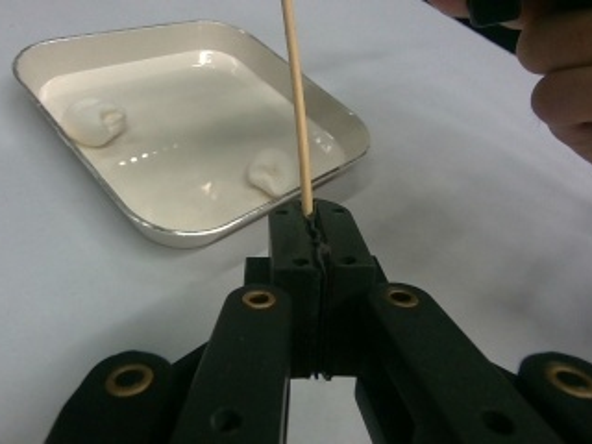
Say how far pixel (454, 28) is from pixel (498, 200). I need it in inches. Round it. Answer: Approx. 11 inches.
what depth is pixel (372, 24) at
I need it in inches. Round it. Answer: Approx. 16 inches.
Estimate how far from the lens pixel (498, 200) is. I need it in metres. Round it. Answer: Approx. 0.27 metres.
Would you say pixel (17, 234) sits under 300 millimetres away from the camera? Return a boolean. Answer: True
